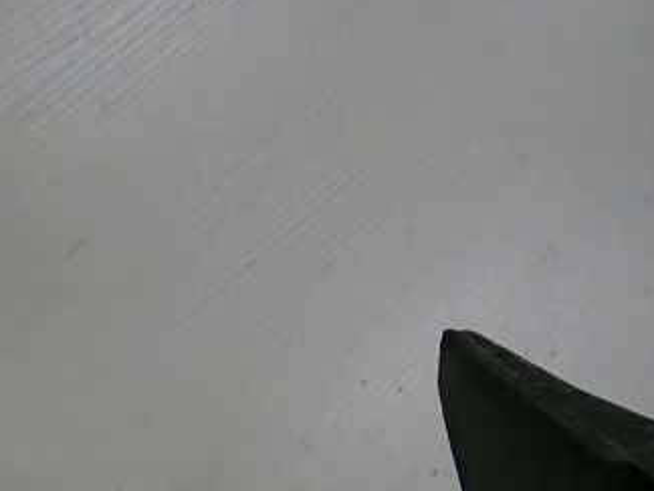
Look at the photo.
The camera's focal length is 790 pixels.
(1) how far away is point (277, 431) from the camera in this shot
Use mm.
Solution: 387
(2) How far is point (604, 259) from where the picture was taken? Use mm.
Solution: 459
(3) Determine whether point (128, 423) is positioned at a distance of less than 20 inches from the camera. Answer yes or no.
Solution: yes
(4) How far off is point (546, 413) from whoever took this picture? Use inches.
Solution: 4.1
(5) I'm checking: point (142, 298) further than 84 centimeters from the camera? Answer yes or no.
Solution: no
